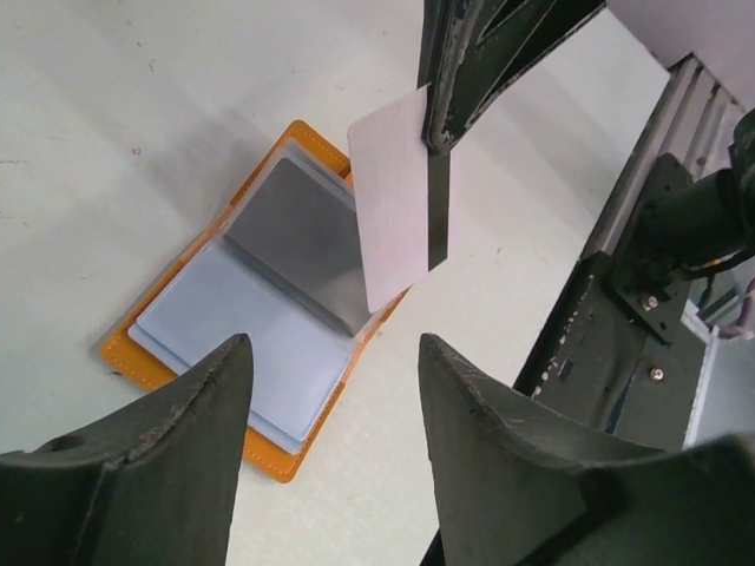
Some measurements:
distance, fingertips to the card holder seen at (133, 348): 12 centimeters.
